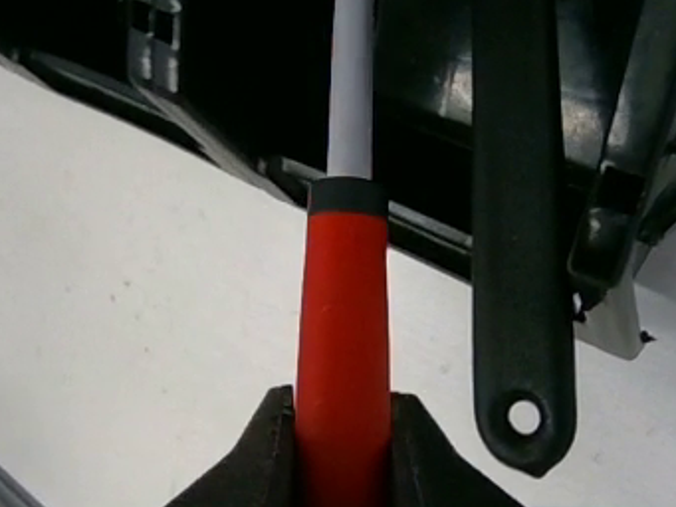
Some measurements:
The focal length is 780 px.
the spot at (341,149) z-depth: 13.2 cm
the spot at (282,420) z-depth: 12.1 cm
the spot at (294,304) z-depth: 29.2 cm
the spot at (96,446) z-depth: 41.0 cm
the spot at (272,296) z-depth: 29.8 cm
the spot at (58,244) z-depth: 38.1 cm
